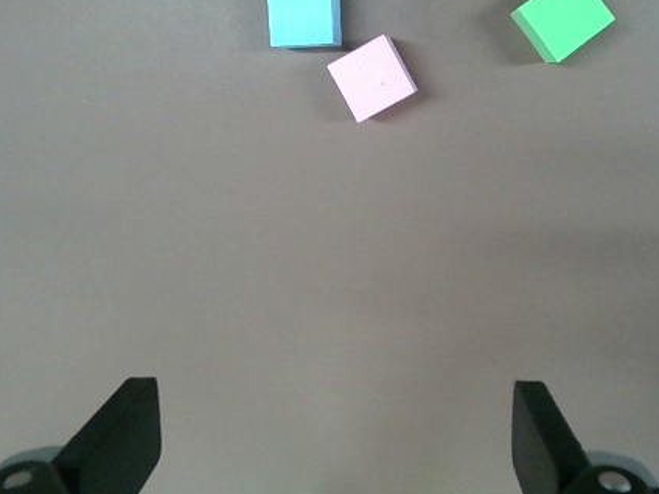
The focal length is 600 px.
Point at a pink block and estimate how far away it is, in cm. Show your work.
Location: (373, 80)
Edge pixels: (341, 94), (402, 62)
Size in pixels = sqrt((402 - 341)^2 + (94 - 62)^2) = 69 px
Physical size: about 6.3 cm
Depth = focal length * physical size / size in pixels = 600 * 6.3 / 69 = 54.8 cm
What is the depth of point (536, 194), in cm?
62.3
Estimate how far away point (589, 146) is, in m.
0.608
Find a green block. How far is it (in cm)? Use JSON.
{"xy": [566, 14], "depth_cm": 52.6}
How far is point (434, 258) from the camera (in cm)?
64.8
